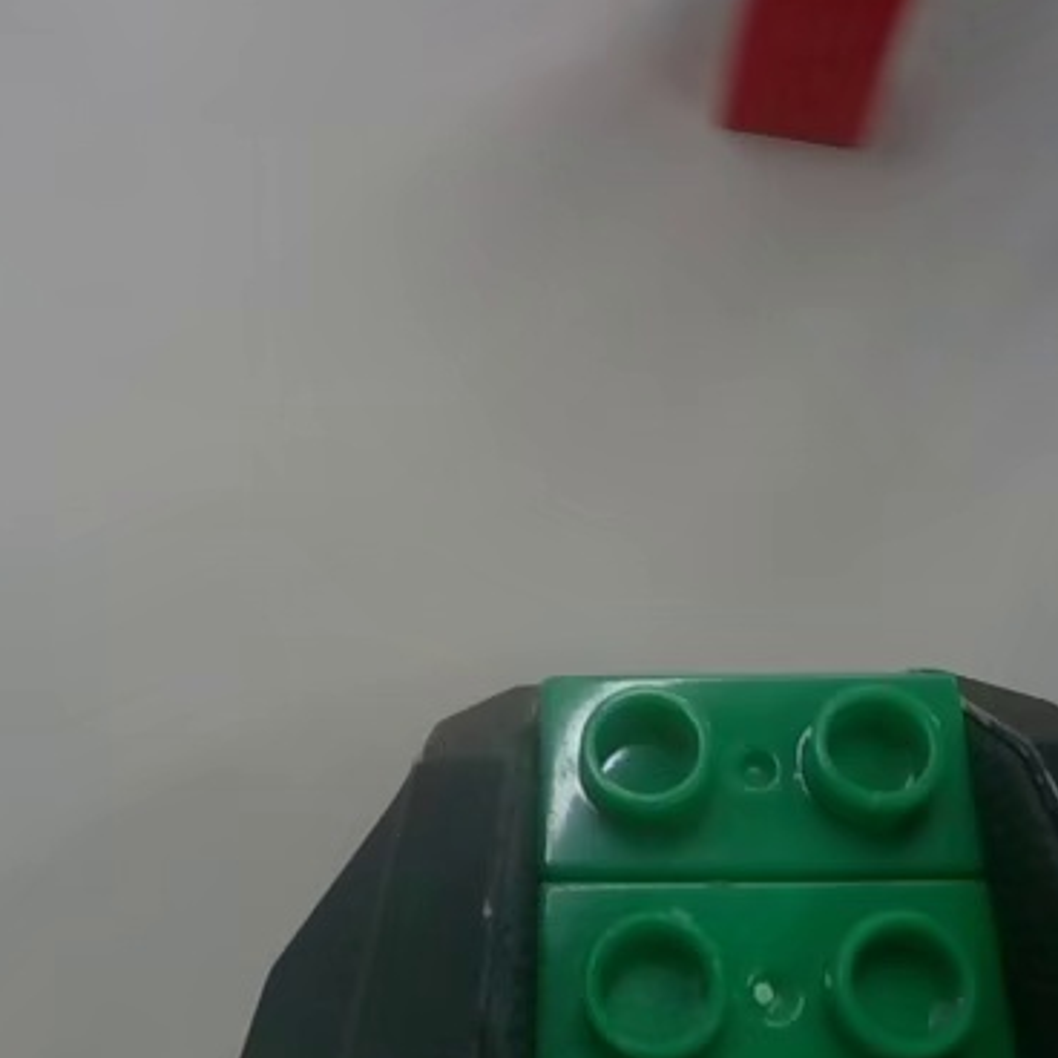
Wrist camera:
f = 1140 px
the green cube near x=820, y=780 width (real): 15 mm
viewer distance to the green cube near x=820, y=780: 81 mm
